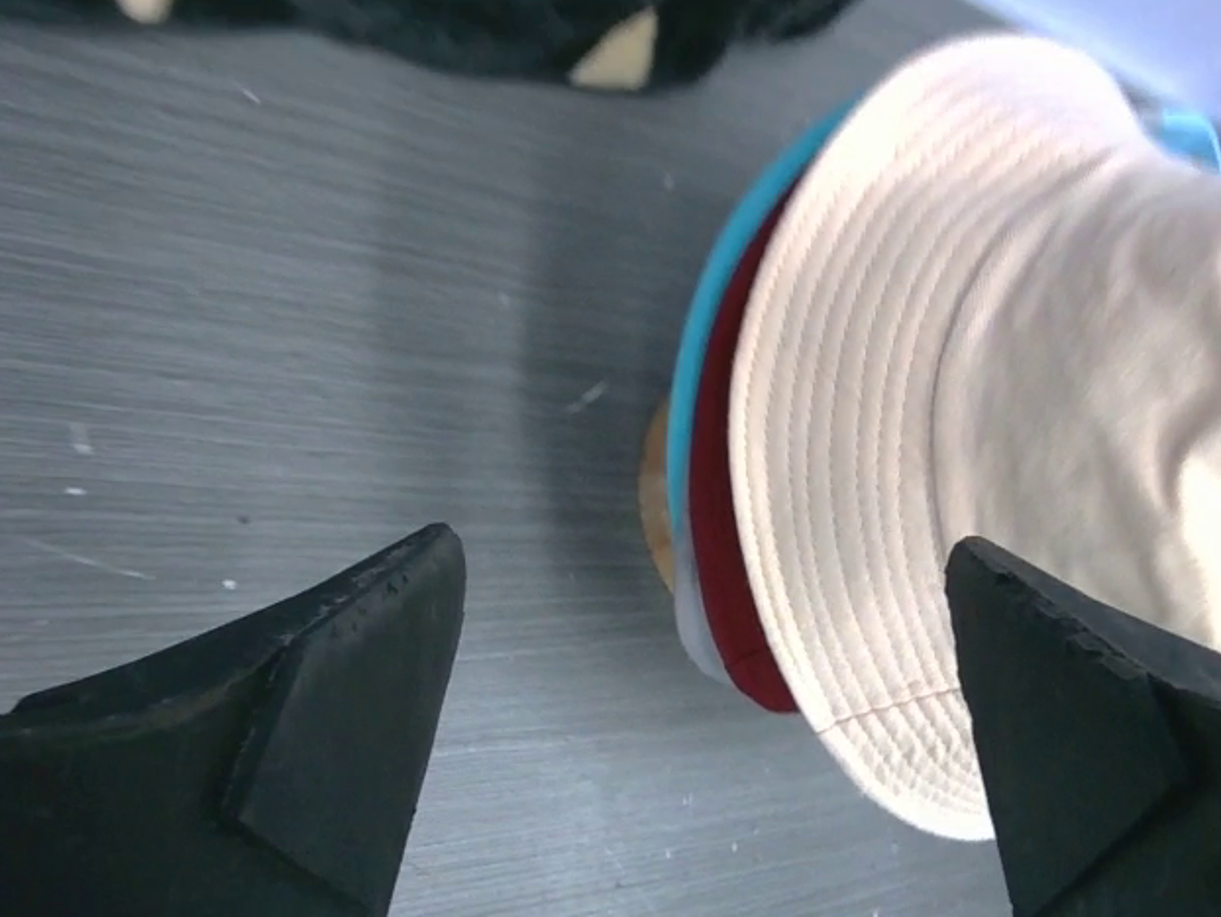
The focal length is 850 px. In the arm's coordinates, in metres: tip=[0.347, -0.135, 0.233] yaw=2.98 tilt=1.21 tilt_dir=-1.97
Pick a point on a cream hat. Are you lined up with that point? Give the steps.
Cream hat: pixel (1121, 362)
Where the gripper would land if lowered straight down: (406, 625)
Offset right in the image ~ 0.091 m
Offset up in the image ~ 0.046 m
Image right, in the arm's axes = (cos(yaw), sin(yaw)) = (cos(2.98), sin(2.98)) = (-0.987, 0.161)
Image up, in the arm's axes = (-sin(yaw), cos(yaw)) = (-0.161, -0.987)
Move = offset right * image right + offset up * image up = 0.091 * (-0.987, 0.161) + 0.046 * (-0.161, -0.987) = (-0.097, -0.031) m
New position = tip + move = (0.347, -0.135) + (-0.097, -0.031) = (0.250, -0.166) m
Distance to move = sqrt((-0.097)**2 + (-0.031)**2) = 0.102 m
Lined up (within 0.02 m)? 0.102 >= 0.02, so no
